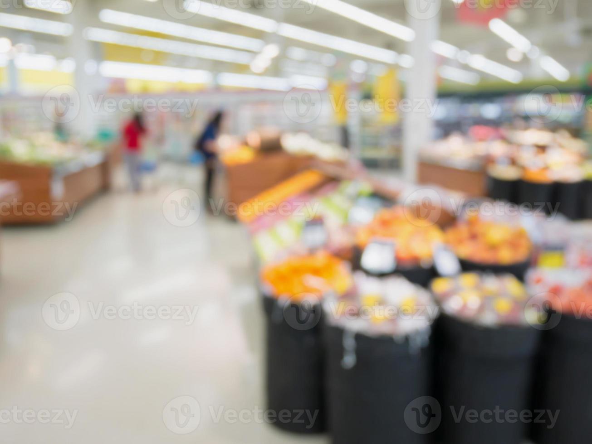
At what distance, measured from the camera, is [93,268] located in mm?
5629

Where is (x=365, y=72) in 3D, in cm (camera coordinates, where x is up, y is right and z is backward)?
(705, 326, -2439)

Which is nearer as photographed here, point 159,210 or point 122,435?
point 122,435

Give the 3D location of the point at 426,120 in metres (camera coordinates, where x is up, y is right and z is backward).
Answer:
(1.82, 2.33, -9.28)

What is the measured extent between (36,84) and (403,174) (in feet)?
54.0

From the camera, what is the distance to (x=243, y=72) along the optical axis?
22.6 meters

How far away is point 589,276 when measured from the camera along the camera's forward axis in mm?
2814

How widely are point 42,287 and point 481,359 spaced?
4.20m

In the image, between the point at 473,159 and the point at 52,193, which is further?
the point at 473,159

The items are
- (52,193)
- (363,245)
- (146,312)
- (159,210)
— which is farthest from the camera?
(159,210)

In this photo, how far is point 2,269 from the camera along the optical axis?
18.2 feet

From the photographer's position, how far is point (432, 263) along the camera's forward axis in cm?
311

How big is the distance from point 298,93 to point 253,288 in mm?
6949

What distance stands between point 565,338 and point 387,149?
1246cm

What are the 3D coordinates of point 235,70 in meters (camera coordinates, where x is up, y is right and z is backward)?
(6.48, -2.58, -22.16)

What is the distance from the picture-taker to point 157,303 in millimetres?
4648

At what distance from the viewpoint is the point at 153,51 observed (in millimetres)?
16094

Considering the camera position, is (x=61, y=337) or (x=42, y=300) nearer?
(x=61, y=337)

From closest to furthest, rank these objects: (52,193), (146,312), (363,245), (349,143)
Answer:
(363,245)
(146,312)
(52,193)
(349,143)

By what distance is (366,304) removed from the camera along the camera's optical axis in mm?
2549

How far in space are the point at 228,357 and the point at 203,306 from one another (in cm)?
104

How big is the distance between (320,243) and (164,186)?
8.81 metres

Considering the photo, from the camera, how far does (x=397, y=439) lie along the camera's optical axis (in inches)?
92.4
